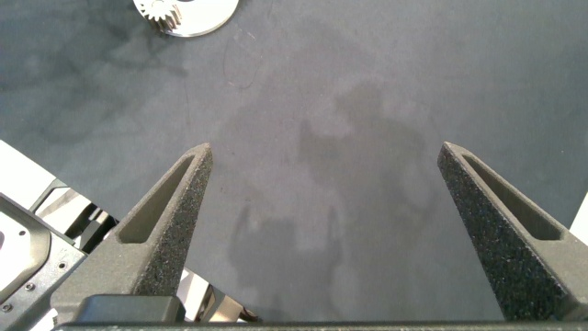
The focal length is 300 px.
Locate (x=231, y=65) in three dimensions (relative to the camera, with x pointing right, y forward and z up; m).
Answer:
(-0.084, 0.379, 0.128)

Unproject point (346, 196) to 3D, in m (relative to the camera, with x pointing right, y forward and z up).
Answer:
(0.060, 0.366, -0.037)

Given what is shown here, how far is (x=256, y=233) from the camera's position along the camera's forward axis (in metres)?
0.354

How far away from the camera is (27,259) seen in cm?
36.0

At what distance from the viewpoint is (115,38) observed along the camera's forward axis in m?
0.374

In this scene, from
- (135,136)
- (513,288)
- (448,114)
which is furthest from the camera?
(448,114)

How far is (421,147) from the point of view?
1.247ft

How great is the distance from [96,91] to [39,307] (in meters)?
0.263

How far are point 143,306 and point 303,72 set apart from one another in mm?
357

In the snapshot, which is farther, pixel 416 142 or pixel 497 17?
pixel 497 17

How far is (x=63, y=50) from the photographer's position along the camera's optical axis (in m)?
0.368

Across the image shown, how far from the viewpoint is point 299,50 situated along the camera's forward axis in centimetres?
38.8

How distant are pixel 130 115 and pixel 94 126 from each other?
0.143ft

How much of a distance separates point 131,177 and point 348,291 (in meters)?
0.290

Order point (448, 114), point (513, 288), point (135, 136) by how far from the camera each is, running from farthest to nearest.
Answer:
point (448, 114)
point (135, 136)
point (513, 288)

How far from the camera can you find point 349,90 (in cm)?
38.4

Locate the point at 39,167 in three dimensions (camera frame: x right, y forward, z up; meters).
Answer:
(-0.312, 0.358, -0.002)

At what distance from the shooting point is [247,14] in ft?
1.279

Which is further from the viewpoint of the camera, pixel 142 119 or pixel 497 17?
pixel 497 17

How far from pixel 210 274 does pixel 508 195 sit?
32.3 cm

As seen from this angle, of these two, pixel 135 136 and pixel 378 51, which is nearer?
pixel 135 136

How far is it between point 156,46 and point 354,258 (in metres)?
0.361

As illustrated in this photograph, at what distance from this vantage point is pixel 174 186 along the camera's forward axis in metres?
0.101
